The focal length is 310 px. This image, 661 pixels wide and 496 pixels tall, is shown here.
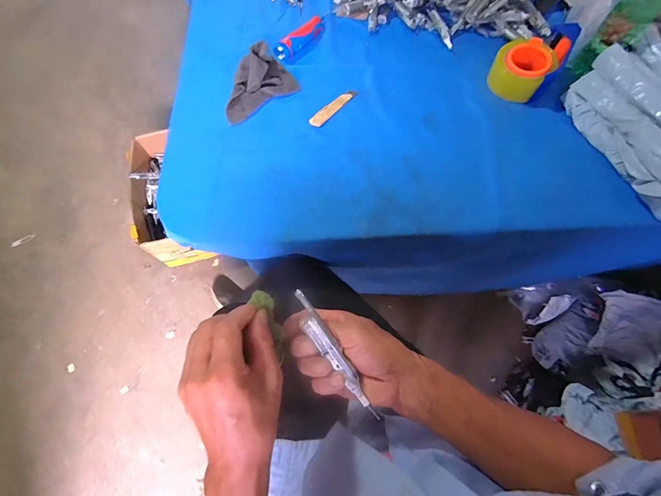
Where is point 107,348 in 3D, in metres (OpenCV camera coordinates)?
(-0.735, 0.330, 1.031)

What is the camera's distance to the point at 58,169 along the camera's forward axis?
1.276 meters

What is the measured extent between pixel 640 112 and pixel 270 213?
1.995 feet

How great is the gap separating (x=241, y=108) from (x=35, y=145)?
1283 millimetres

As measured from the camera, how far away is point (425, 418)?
12.36 inches

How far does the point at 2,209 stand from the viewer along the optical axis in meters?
1.208

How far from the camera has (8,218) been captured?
1200 millimetres

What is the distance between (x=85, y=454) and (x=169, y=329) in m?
0.391

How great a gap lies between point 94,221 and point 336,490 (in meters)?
1.307

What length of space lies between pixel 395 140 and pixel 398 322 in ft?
2.437

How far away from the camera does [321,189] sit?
0.513 m

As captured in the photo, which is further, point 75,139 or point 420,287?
point 75,139

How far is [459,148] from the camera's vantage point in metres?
0.539

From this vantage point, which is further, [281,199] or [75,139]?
[75,139]

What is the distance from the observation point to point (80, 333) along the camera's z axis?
3.422 feet

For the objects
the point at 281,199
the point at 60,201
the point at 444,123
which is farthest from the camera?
the point at 60,201

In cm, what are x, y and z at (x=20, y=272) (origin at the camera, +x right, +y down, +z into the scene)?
(-110.4, 8.8, 111.2)

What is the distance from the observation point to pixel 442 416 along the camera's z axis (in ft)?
1.023

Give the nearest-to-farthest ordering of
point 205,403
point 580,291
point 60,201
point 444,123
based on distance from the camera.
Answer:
point 205,403 → point 444,123 → point 580,291 → point 60,201

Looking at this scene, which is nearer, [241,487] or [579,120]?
[241,487]

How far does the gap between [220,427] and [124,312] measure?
1.025m

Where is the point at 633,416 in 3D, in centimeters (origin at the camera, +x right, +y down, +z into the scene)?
(62.2, 34.6, 64.0)

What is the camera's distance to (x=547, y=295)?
0.992 metres
